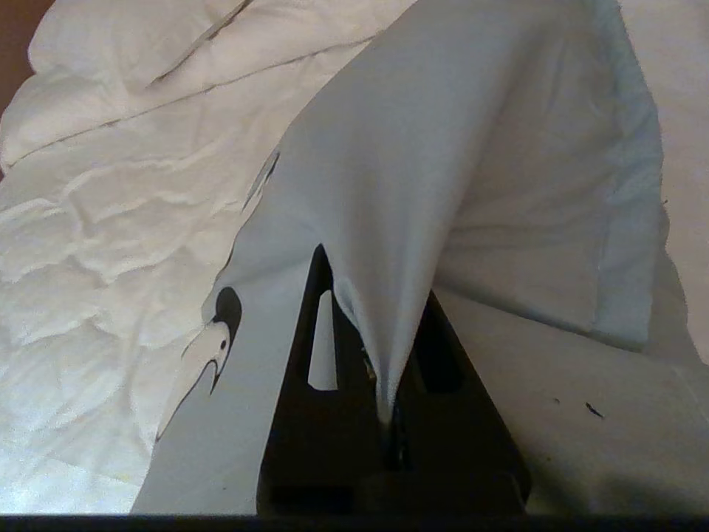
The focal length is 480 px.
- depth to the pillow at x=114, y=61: 101.8 cm
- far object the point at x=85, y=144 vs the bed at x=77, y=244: The point at x=85, y=144
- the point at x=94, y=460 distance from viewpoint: 61.9 cm
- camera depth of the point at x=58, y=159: 118.5 cm
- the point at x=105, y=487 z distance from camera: 59.3 cm
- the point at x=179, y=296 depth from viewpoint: 74.7 cm
